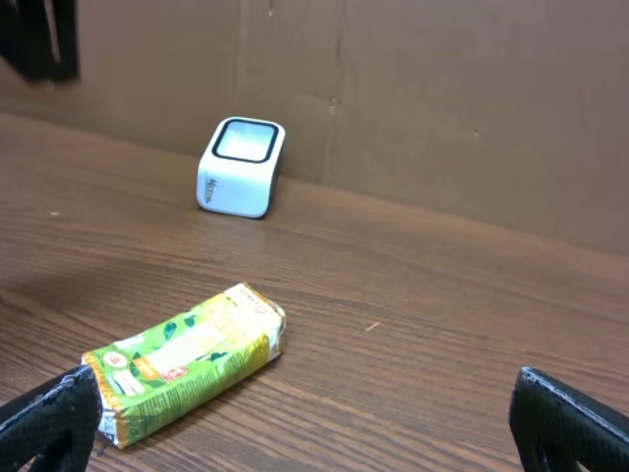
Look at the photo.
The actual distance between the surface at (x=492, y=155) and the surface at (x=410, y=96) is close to 13 cm.
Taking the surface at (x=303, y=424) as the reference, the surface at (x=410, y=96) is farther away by 27 cm.
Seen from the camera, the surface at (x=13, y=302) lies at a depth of 34 cm.
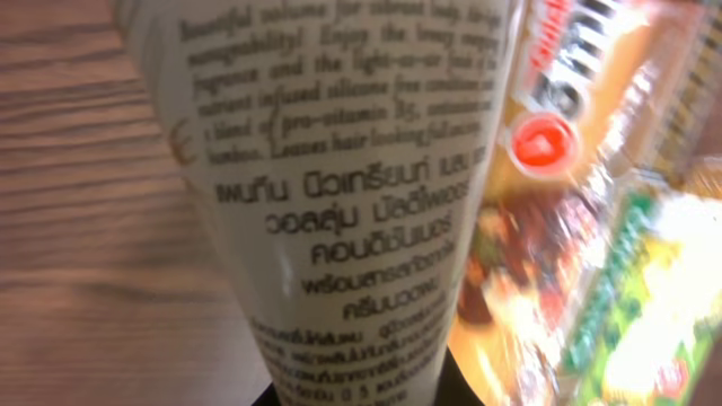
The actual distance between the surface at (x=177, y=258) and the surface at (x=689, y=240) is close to 20 cm.
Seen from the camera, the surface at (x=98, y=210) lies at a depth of 15 cm.
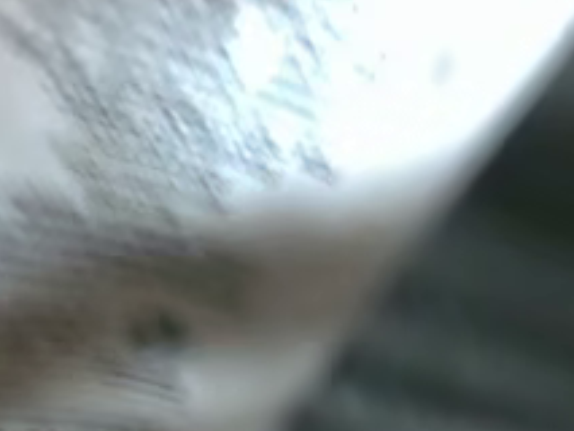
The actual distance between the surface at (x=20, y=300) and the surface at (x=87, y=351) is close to 1 cm.
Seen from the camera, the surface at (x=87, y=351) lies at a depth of 10 cm.
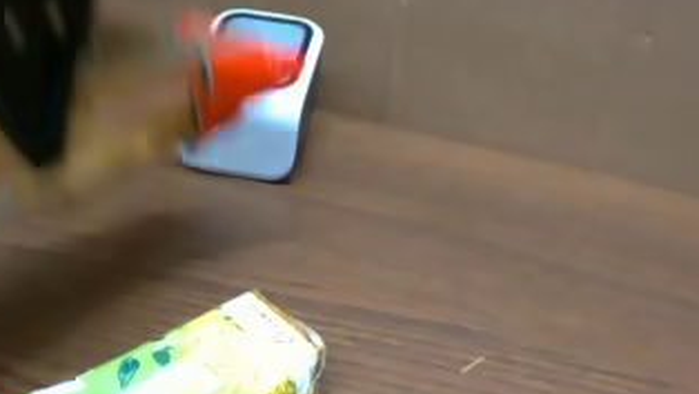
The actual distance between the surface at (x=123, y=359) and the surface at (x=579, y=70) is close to 42 cm.
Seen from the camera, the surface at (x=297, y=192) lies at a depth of 51 cm.
